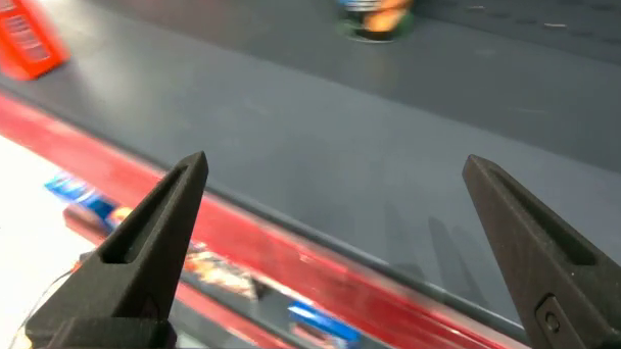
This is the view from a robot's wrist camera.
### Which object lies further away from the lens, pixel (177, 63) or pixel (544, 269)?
pixel (177, 63)

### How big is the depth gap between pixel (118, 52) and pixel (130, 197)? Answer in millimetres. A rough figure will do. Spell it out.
forty-seven millimetres

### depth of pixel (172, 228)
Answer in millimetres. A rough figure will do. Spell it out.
ninety-two millimetres

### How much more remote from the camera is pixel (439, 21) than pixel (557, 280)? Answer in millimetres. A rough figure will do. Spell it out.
two hundred eighty-two millimetres

